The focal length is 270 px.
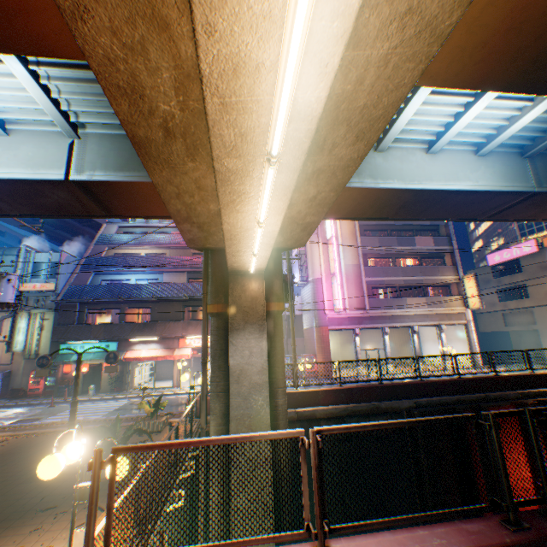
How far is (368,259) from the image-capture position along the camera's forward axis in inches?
1168

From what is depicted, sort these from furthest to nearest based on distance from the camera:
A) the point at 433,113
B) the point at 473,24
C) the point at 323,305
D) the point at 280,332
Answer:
the point at 323,305 > the point at 280,332 > the point at 433,113 > the point at 473,24

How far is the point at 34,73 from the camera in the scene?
19.3 ft

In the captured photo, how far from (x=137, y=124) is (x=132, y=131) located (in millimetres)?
209

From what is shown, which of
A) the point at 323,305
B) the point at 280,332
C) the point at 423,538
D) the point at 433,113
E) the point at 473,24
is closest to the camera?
the point at 423,538

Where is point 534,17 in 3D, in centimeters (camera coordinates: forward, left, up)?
(392, -374, 367)

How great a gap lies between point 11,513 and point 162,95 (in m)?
8.90

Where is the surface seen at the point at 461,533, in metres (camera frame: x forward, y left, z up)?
(3.34, -2.29, -3.18)

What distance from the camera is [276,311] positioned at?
38.6ft

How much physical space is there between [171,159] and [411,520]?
675 cm

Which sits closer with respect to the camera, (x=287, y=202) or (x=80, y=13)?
(x=80, y=13)

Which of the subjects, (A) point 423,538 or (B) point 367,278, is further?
(B) point 367,278

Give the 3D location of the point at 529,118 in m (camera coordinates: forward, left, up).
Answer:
(7.48, -7.00, 4.24)

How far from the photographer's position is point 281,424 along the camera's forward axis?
1076 cm

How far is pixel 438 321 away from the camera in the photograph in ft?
87.1

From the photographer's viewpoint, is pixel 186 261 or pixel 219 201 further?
pixel 186 261

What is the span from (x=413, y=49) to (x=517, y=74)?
2.93 metres

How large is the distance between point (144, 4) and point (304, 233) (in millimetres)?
7074

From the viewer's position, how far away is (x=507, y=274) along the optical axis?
111 ft

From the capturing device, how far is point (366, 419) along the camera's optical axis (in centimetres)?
1337

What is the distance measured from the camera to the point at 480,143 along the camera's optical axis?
8742mm

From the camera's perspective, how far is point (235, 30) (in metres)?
2.58

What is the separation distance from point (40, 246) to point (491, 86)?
260ft
